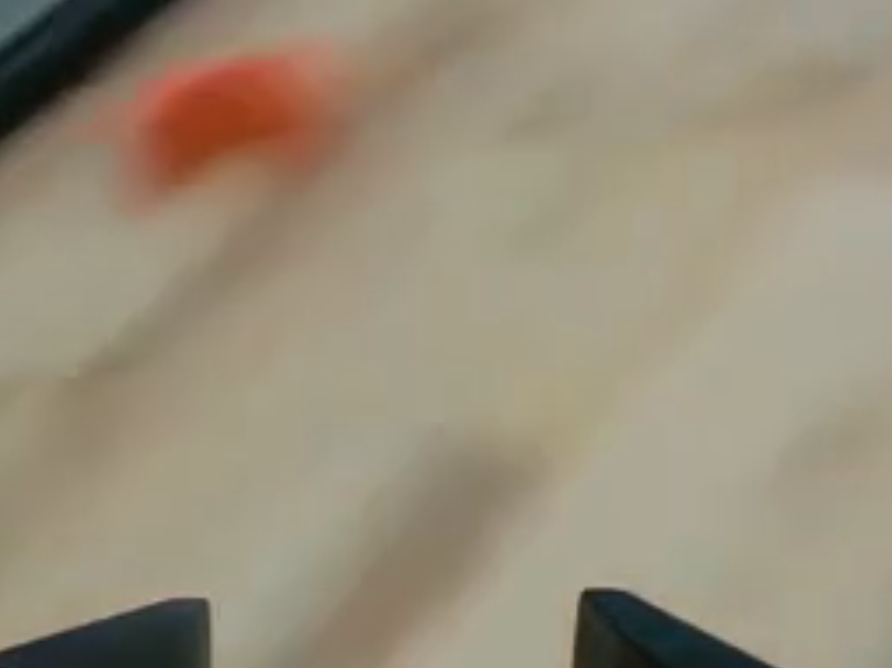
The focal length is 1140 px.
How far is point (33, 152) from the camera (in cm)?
39.8
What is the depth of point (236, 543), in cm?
31.4
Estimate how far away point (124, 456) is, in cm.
33.2
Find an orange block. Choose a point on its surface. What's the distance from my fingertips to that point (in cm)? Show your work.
Where the fingertips would meet: pixel (393, 646), depth ~ 11.0 cm
Orange block: pixel (232, 113), depth ~ 37.5 cm
Ahead = object depth - fingertip depth = 37.5 - 11.0 = 26.5 cm
Right of the fingertips ~ -2.8 cm
Down from the fingertips ~ -13.0 cm
Total distance = sqrt(ahead**2 + right**2 + down**2) = sqrt(26.5**2 + (-2.8)**2 + (-13.0)**2) = 29.6 cm
